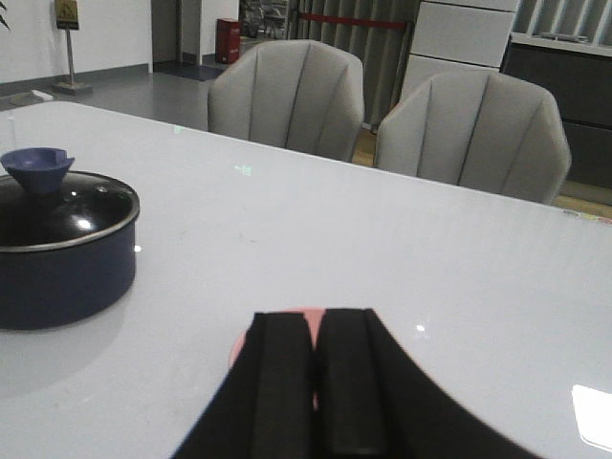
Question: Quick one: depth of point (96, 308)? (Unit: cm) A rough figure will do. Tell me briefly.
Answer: Seen from the camera, point (96, 308) lies at a depth of 44 cm.

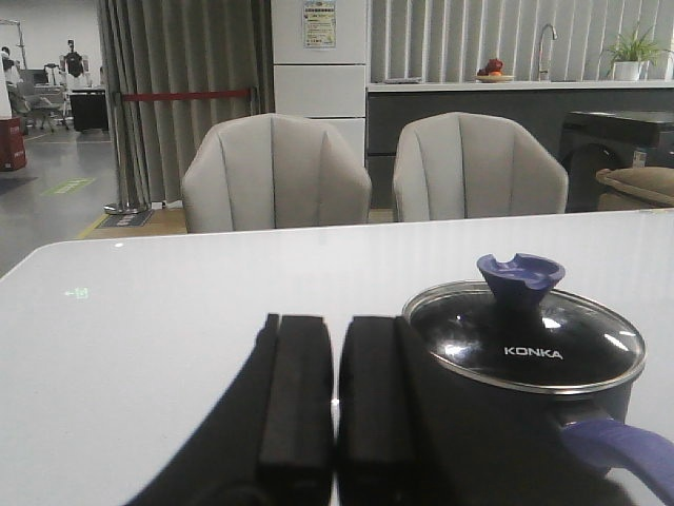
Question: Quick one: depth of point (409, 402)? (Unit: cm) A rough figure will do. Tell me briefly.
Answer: Seen from the camera, point (409, 402) lies at a depth of 9 cm.

